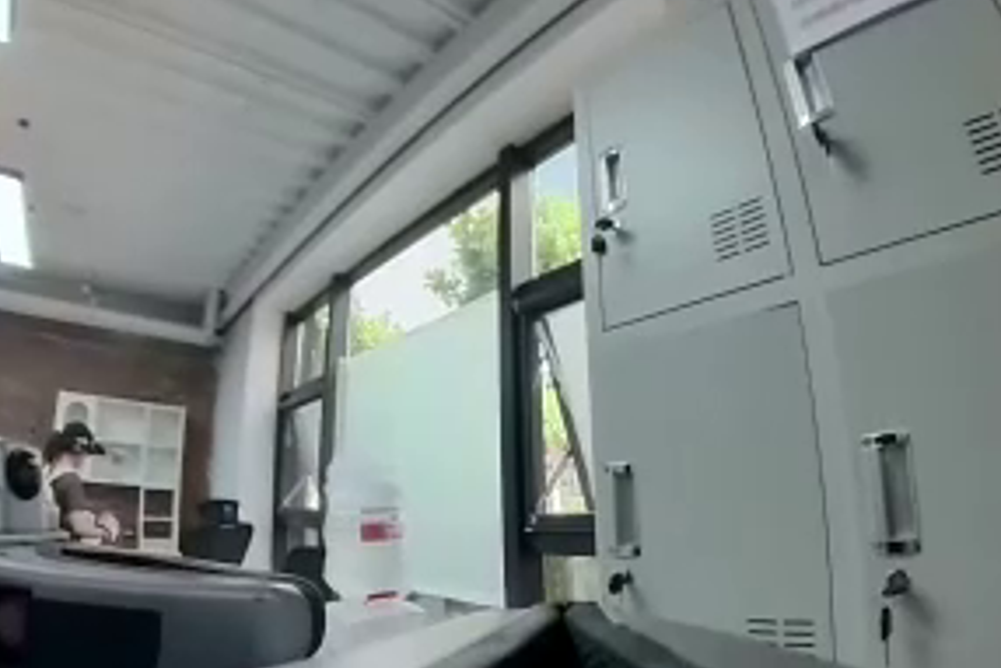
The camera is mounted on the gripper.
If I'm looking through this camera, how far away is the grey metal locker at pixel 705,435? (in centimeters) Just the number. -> 55.3
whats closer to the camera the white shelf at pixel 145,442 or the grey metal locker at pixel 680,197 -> grey metal locker
